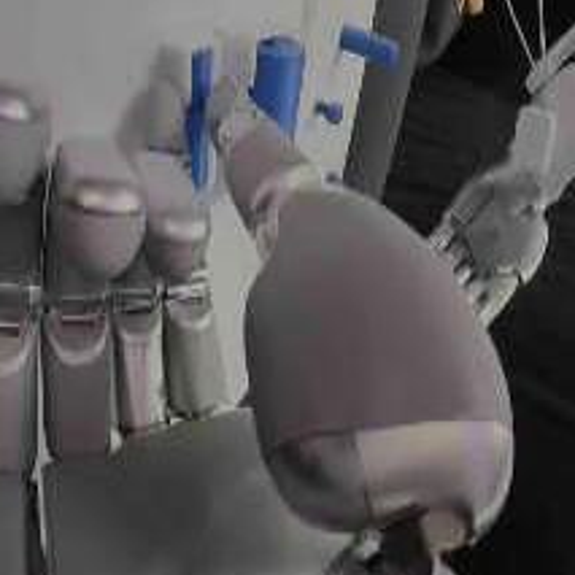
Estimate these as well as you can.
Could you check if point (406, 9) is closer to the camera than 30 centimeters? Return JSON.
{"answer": false}

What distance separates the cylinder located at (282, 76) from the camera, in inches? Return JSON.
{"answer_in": 5.7}

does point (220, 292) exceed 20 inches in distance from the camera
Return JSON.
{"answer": false}

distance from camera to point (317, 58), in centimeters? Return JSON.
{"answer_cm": 22.6}

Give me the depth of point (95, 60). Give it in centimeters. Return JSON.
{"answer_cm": 9.4}

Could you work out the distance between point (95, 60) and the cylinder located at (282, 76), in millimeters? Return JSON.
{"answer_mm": 81}

